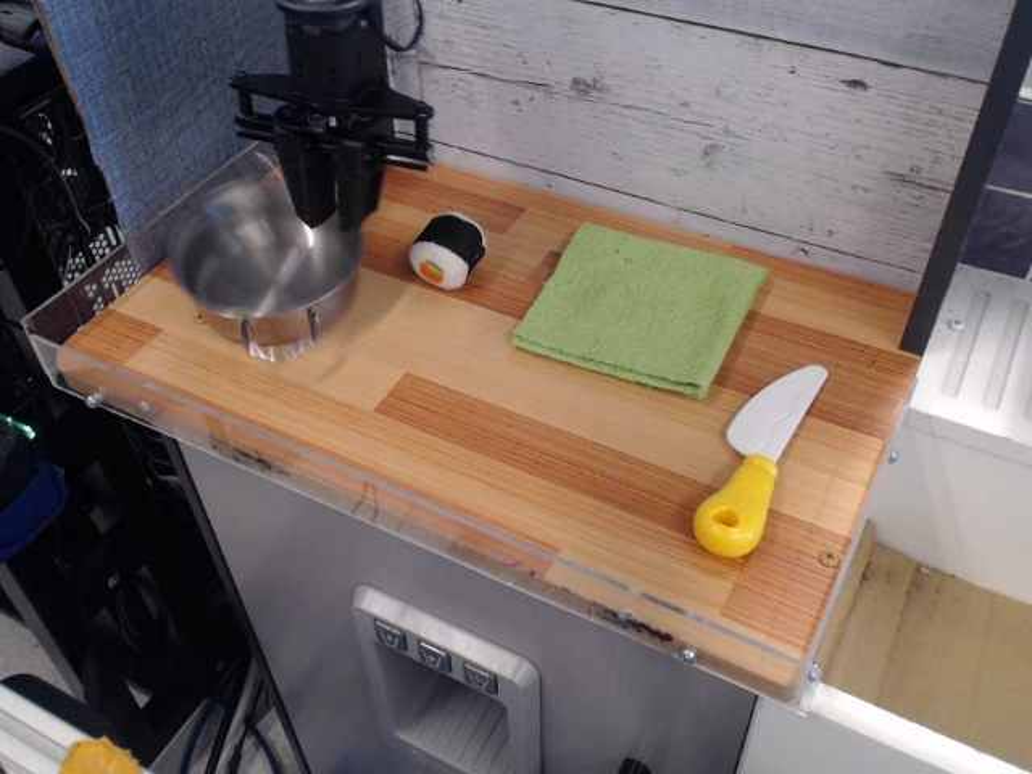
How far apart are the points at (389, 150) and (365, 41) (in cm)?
5.0
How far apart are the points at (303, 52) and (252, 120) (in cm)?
5.4
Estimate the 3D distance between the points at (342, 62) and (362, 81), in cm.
2.2
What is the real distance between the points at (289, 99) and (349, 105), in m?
0.030
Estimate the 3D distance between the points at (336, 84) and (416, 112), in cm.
3.8
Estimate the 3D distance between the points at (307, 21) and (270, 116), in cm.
6.5
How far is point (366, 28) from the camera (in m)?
0.449
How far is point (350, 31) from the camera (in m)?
0.435
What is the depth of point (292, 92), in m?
0.455
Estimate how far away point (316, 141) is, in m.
0.472
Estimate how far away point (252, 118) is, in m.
0.477
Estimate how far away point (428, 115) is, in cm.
44.7
